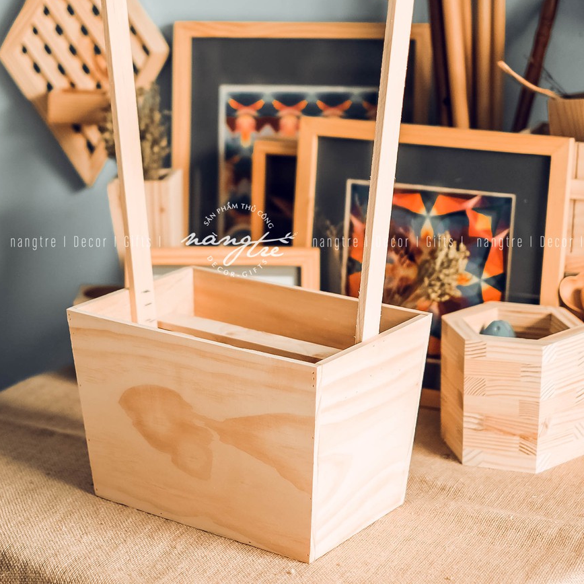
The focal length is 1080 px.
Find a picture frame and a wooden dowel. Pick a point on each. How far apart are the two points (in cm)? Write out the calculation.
Picture frame: at (453, 171), depth ≈ 102.7 cm
Wooden dowel: at (497, 17), depth ≈ 104.8 cm
Gap across the image ≈ 15.7 cm
Depth gap = 104.8 - 102.7 = 2.1 cm
Distance = sqrt(gap across the image^2 + depth gap^2) = sqrt(15.7^2 + 2.1^2) = 15.8 cm
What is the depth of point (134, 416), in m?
0.861
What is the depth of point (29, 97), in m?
1.228
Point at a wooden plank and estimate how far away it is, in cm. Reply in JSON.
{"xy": [385, 155], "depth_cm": 77.5}
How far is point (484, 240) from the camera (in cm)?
102.7
